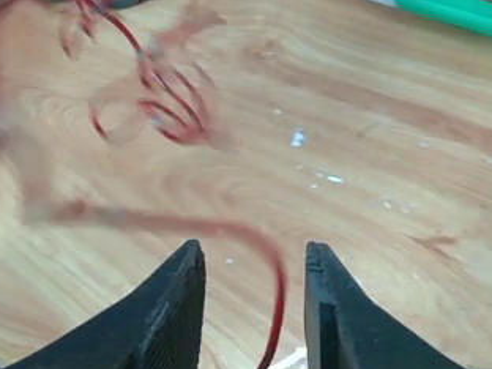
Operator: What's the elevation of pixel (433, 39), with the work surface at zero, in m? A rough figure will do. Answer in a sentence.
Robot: Pixel (433, 39) is 0.00 metres above the work surface.
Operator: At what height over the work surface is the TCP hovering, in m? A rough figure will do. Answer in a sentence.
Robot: The fingertips are 0.20 metres off the work surface.
